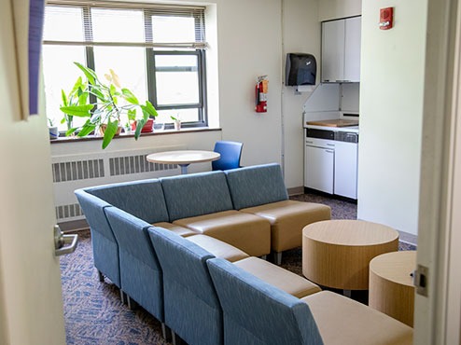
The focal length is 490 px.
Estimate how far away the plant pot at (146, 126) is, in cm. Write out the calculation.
Edge pixels: (131, 128), (153, 125)
Real span ~ 26.5 cm
Span in the image = sqrt((153 - 131)**2 + (128 - 125)**2) = 22 px
Distance from the camera = focal length * real span / span in the image = 490 * 26.5 / 22 = 590.2 cm
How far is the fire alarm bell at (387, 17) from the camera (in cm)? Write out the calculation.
Edge pixels: (386, 7), (386, 30)
Real span ~ 20.9 cm
Span in the image = 30 - 7 = 23 px
Distance from the camera = focal length * real span / span in the image = 490 * 20.9 / 23 = 445.3 cm
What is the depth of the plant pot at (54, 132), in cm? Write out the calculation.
Edge pixels: (53, 126), (53, 139)
Real span ~ 13.9 cm
Span in the image = 139 - 126 = 13 px
Distance from the camera = focal length * real span / span in the image = 490 * 13.9 / 13 = 523.9 cm
